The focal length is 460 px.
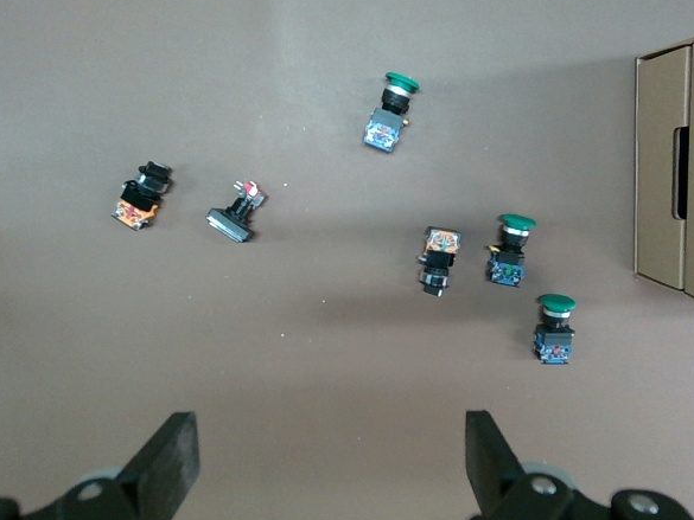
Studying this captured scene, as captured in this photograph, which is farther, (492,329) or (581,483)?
(581,483)

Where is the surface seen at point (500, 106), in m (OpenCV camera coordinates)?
(0.169, -0.171, 0.501)

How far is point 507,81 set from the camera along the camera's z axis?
49.5cm

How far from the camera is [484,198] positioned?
1.715 ft

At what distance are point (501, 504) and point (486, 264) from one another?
461 millimetres

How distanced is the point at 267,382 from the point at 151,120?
1.121ft

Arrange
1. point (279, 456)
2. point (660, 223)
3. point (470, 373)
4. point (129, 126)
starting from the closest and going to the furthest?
1. point (660, 223)
2. point (129, 126)
3. point (470, 373)
4. point (279, 456)

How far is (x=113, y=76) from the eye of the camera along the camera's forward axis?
0.515 meters

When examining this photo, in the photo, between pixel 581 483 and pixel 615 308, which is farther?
pixel 581 483

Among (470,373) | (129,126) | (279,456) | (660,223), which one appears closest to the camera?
(660,223)

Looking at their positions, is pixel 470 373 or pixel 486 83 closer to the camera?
pixel 486 83

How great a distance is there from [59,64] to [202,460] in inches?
20.12

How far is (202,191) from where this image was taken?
0.537 meters

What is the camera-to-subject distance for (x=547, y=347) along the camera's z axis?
529 mm

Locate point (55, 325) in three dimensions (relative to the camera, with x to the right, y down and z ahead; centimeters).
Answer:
(-36.6, 8.2, 58.2)

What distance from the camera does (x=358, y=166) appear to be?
0.522 m

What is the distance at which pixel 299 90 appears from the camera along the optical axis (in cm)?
50.8

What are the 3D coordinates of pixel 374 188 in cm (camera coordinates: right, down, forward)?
(3.1, -8.2, 52.7)

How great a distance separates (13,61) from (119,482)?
0.579 metres

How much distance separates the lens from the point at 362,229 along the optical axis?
53.8 centimetres

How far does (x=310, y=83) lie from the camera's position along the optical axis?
0.506m

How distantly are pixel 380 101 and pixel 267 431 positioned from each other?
435 mm

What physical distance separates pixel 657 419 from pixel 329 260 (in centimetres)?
46.6
